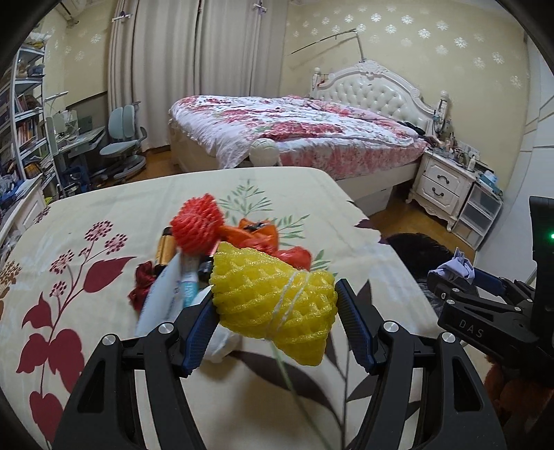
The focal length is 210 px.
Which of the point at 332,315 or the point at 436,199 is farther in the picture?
the point at 436,199

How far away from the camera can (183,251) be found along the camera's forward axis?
0.21 metres

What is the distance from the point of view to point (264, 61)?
2379 mm

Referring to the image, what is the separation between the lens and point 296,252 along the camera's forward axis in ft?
0.62

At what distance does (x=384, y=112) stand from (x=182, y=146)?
2.09m

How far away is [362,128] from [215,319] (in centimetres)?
134.0

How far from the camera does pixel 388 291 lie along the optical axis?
0.22 metres

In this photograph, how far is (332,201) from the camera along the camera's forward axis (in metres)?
0.36

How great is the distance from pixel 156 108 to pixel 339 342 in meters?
2.94

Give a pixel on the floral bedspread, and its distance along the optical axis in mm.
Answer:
[104, 215], 285 mm

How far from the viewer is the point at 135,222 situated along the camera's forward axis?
276mm

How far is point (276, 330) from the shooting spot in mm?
86

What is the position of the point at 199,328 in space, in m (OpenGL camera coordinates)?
(-0.032, -0.039, -0.076)

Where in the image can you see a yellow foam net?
(274, 305)

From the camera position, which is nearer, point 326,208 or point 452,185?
point 326,208

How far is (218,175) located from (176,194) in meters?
0.10

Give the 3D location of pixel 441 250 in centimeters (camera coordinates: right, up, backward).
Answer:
(38.7, -4.2, -39.2)

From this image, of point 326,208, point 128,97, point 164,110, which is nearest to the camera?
point 326,208

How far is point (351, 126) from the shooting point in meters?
1.07
